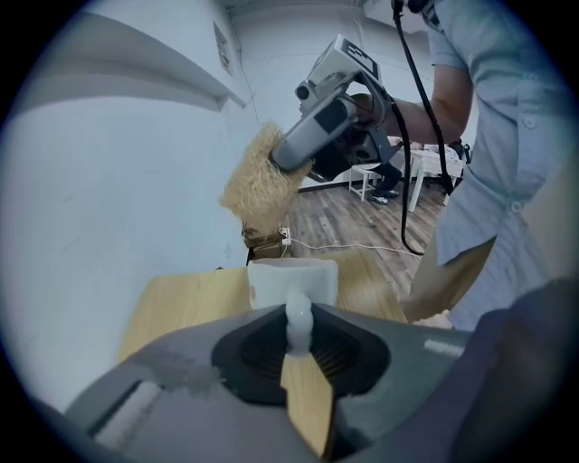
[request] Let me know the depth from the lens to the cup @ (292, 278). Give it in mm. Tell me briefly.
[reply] 116 millimetres.
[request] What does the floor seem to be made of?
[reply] The floor seems to be made of wood or wood-look planks.
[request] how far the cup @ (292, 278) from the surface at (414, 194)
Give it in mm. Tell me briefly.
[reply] Looks like 1766 millimetres.
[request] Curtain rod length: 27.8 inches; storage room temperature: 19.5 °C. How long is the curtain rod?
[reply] The curtain rod is 27.8 inches long.
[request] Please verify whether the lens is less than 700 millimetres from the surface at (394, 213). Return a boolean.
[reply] false
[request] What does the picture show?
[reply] A fisheye view over a gripper shows a person in a light blue shirt holding a grey device near a fuzzy tan object, above a wooden surface with a white container.
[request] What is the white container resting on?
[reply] A light wooden tabletop.
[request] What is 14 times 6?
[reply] 14 times 6 is 84.
